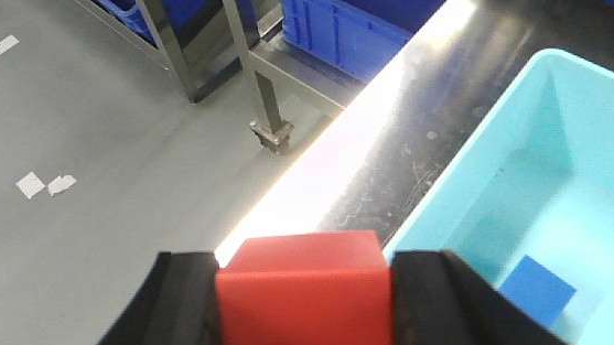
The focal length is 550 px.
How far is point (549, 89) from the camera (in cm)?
36.2
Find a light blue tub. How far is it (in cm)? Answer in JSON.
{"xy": [551, 171], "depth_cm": 41.0}
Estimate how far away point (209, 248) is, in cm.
125.4
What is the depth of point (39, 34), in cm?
177.4
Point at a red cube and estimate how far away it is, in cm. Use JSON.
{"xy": [303, 325], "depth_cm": 10.3}
